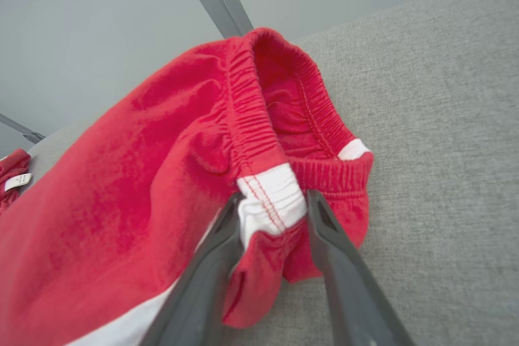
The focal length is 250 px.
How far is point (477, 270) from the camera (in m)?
0.093
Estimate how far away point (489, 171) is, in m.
0.107
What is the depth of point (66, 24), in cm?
54.0
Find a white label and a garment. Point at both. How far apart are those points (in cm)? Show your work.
White label: at (20, 180), depth ≈ 33.3 cm
Garment: at (228, 126), depth ≈ 11.5 cm
Difference in the image plane ≈ 33.2 cm
Depth difference = 33.3 - 11.5 = 21.8 cm
Total distance = sqrt(difference in the image plane^2 + depth difference^2) = sqrt(33.2^2 + 21.8^2) = 39.7 cm
